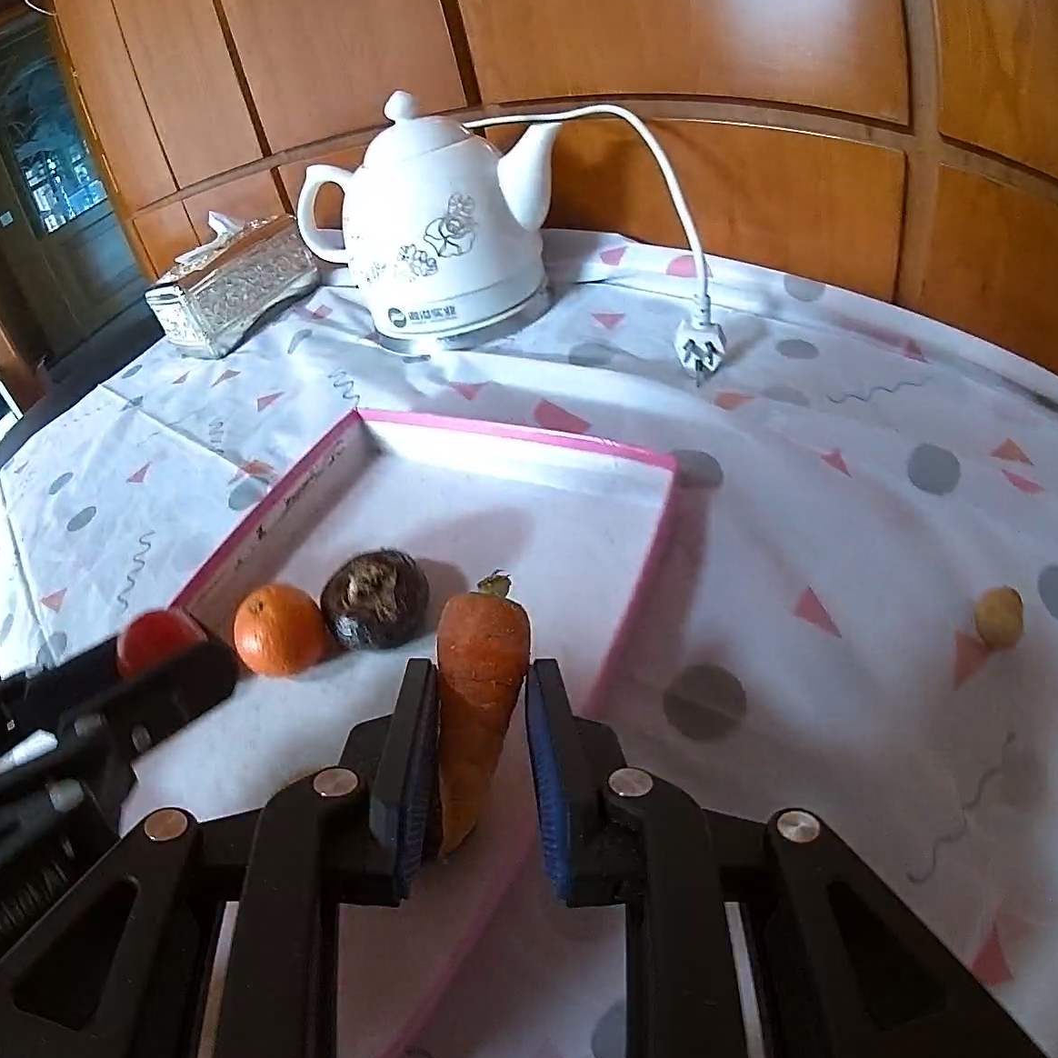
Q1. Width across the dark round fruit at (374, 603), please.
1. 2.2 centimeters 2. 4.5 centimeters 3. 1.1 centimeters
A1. 2.

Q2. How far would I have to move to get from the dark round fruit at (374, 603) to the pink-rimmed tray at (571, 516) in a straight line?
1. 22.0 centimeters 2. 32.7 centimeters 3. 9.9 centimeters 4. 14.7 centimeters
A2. 3.

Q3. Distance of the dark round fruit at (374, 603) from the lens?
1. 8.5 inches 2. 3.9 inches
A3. 1.

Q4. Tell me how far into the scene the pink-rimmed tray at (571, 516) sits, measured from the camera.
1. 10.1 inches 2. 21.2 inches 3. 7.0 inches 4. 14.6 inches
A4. 1.

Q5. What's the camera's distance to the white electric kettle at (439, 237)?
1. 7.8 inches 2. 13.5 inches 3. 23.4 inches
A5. 2.

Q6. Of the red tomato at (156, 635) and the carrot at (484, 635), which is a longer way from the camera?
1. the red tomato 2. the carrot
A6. 1.

